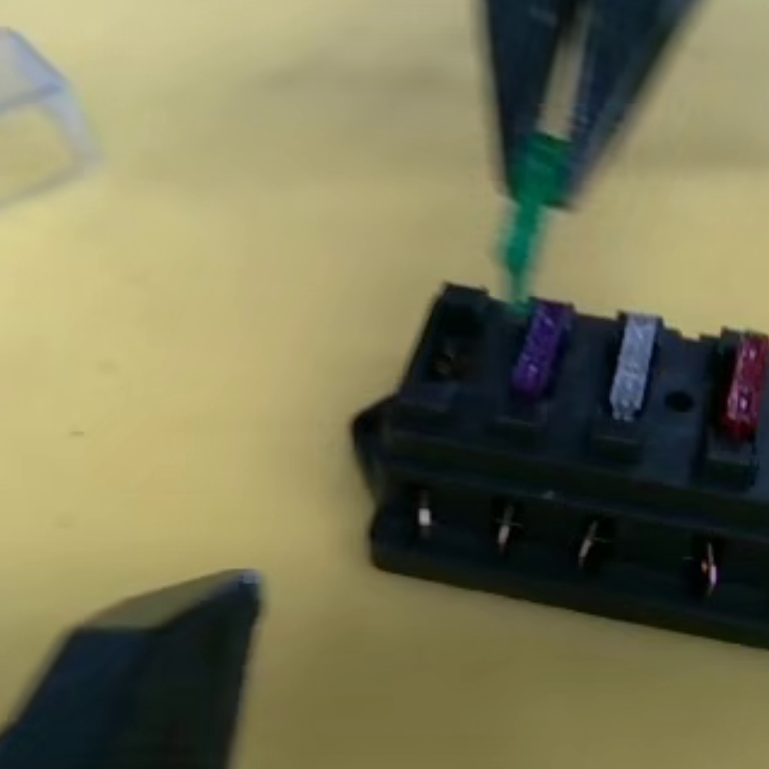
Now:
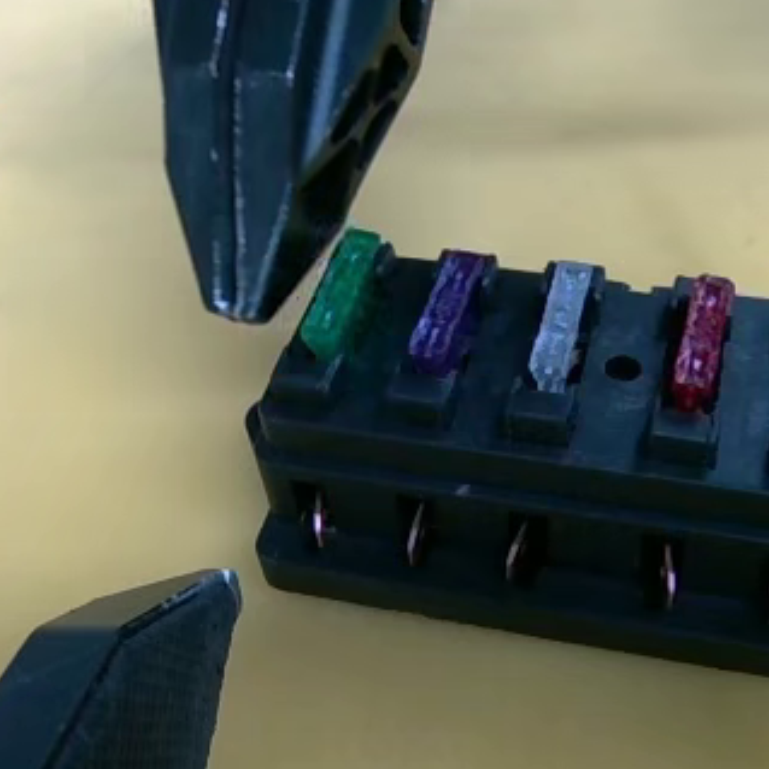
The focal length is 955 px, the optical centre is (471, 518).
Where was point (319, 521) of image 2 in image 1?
[425, 516]
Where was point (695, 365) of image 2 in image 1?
[742, 404]
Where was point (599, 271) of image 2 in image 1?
[660, 321]
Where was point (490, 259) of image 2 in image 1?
[570, 306]
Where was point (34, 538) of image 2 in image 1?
[193, 505]
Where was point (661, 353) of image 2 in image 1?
[709, 390]
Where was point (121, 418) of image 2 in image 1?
[261, 410]
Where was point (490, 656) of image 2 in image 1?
[561, 622]
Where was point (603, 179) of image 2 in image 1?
[669, 226]
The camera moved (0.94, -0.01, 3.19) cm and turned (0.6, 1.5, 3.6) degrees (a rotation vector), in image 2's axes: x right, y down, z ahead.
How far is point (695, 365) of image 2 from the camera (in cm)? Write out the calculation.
In image 1: (742, 404)
Lens distortion: small
Without the rotation = (742, 404) rotated by (-0.6, -1.5, -3.6) degrees = (708, 399)
Parallax in y = 399 − 365 = 34 px
Pixels from centre = 399 − 518 = -119 px
Depth = (focal length × move down − pixels from centre × move ahead) ÷ parallax = (955 × (-0.01) − (-119) × 3.19) ÷ 34 = (-9.55 − (-379.61)) ÷ 34 = 370.06 ÷ 34 = 10.9 cm
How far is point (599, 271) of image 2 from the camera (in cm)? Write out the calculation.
In image 1: (660, 321)
Lens distortion: small
Without the rotation = (660, 321) rotated by (-0.6, -1.5, -3.6) degrees = (621, 322)
Parallax in y = 322 − 271 = 51 px
Pixels from centre = 322 − 518 = -196 px
Depth = (focal length × move down − pixels from centre × move ahead) ÷ parallax = (955 × (-0.01) − (-196) × 3.19) ÷ 51 = (-9.55 − (-625.24)) ÷ 51 = 615.69 ÷ 51 = 12.1 cm
